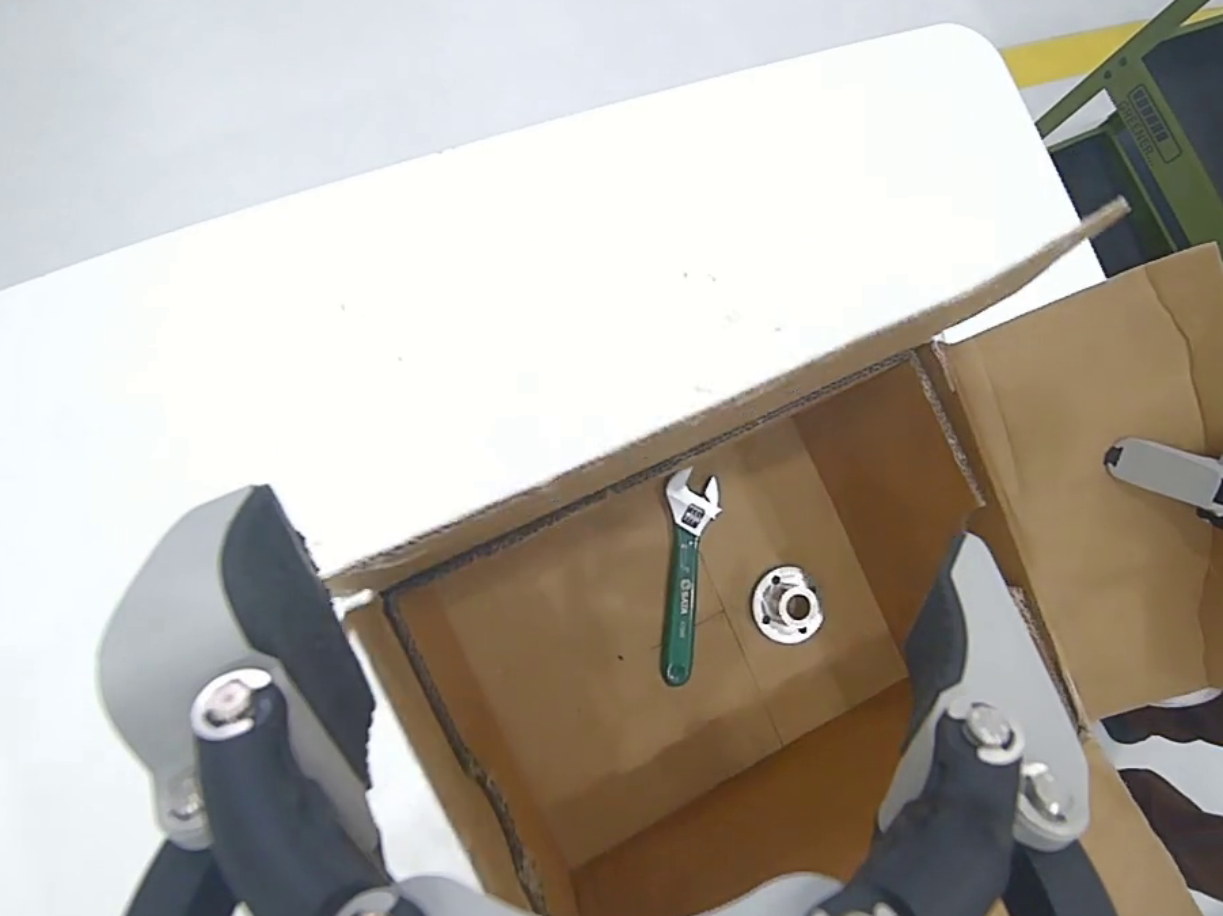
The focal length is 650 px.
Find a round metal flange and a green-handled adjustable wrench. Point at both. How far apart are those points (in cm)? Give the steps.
Round metal flange: pixel (783, 604), depth ≈ 47.4 cm
Green-handled adjustable wrench: pixel (692, 509), depth ≈ 46.9 cm
Difference across the image ≈ 9.7 cm
Depth difference = 47.4 - 46.9 = 0.5 cm
Distance = sqrt(difference across the image^2 + depth difference^2) = sqrt(9.7^2 + 0.5^2) = 9.7 cm
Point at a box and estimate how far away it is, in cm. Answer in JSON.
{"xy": [601, 793], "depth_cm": 44.4}
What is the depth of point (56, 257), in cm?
103.8
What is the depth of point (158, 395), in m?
0.44
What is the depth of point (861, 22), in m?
1.31
